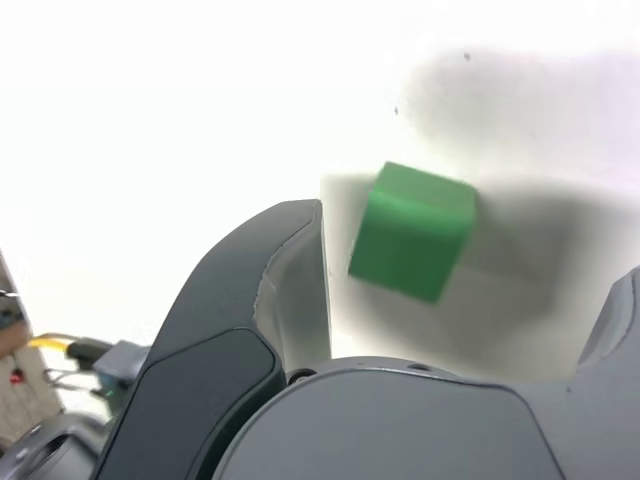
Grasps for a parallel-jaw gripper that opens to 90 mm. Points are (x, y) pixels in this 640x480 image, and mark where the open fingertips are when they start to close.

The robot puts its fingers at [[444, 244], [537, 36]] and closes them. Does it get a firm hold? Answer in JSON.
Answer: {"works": false, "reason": "finger_hits_object"}

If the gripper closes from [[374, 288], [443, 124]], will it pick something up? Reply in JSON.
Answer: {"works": true}

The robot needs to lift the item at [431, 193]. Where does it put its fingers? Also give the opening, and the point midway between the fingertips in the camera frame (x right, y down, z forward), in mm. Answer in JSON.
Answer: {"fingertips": [[348, 198], [480, 241]], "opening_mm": 62, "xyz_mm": [43, -9, 176]}

